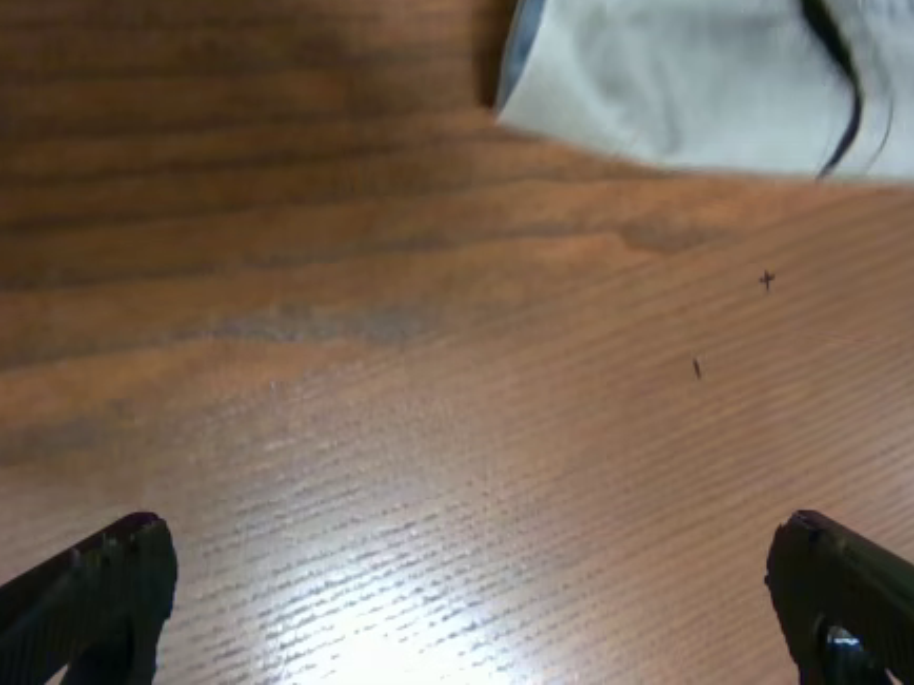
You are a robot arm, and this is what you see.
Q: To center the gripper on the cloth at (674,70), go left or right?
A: Right, as far as I can tell.
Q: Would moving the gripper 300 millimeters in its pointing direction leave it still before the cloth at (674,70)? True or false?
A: false
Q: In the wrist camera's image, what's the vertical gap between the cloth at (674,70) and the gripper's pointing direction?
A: Roughly 46 millimeters up.
